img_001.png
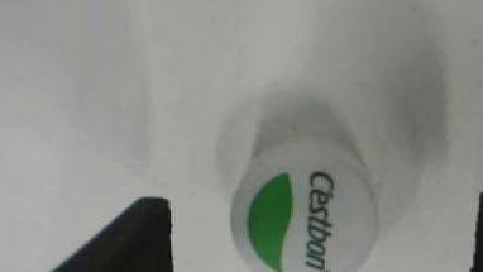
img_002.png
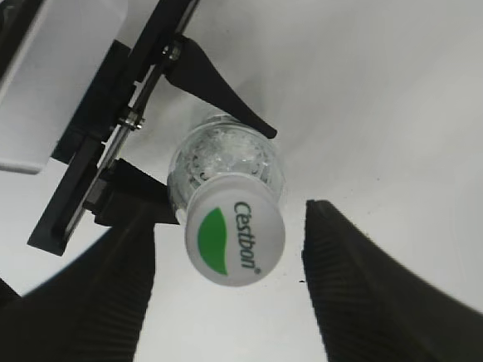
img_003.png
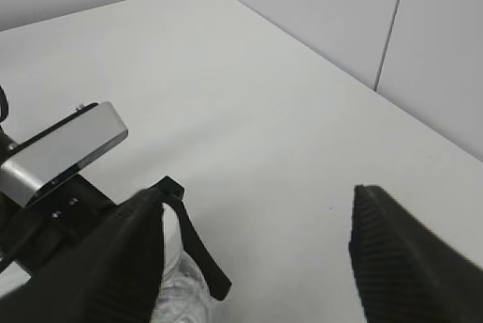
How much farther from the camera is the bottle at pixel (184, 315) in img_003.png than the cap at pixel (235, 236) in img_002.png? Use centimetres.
11.0 centimetres.
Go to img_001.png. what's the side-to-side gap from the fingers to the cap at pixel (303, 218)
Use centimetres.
Left 0.4 centimetres.
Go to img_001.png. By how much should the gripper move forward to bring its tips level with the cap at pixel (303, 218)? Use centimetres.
About 0.6 centimetres.
